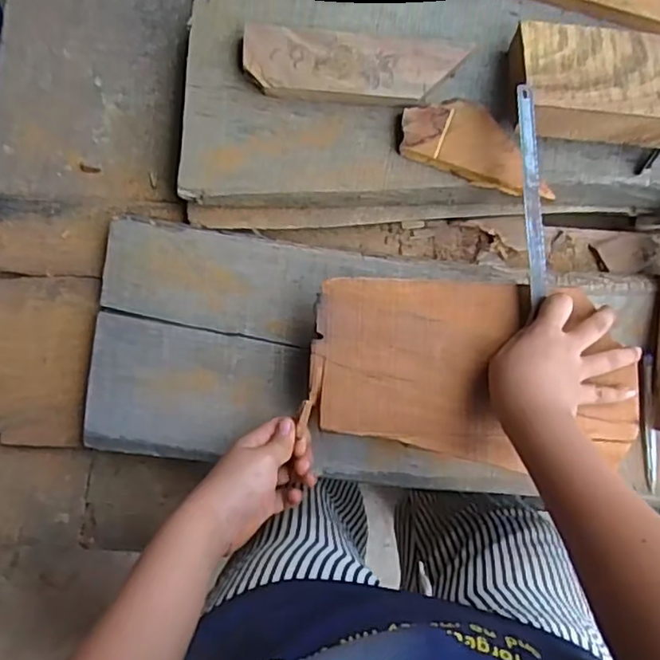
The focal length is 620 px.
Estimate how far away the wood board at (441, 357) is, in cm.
54.8
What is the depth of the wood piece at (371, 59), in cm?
58.5
